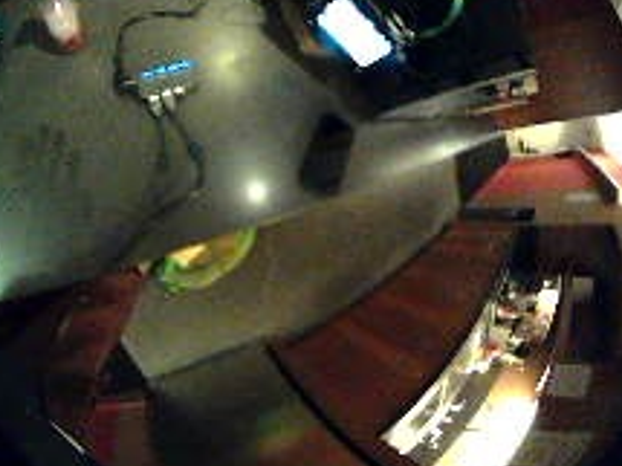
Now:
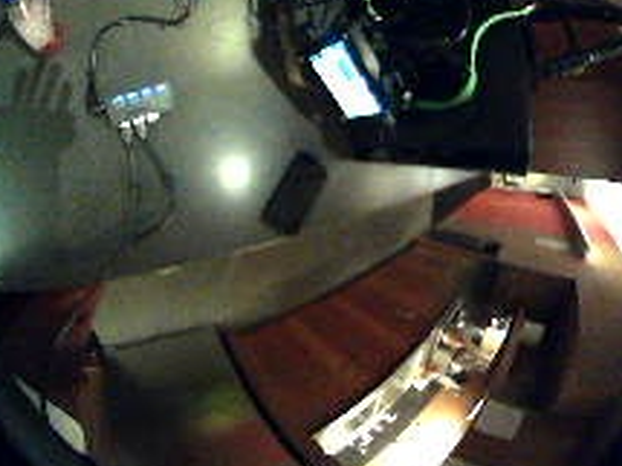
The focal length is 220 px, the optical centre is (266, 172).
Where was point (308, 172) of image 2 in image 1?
[334, 133]
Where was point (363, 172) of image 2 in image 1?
[385, 132]
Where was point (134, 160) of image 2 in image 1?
[161, 132]
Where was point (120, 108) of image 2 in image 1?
[149, 82]
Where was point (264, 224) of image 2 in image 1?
[296, 189]
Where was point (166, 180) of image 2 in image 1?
[192, 151]
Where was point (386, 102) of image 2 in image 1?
[393, 40]
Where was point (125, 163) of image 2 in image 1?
[153, 135]
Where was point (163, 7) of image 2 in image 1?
[177, 3]
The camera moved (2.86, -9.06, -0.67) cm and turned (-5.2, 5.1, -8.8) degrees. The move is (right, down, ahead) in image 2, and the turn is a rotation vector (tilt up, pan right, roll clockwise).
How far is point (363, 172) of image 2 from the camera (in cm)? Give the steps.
In image 1: (385, 132)
Lens distortion: too large to triangulate
Estimated depth ≈ 46.9 cm
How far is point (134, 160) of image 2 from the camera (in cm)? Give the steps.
In image 1: (161, 132)
Lens distortion: too large to triangulate
Estimated depth ≈ 28.8 cm
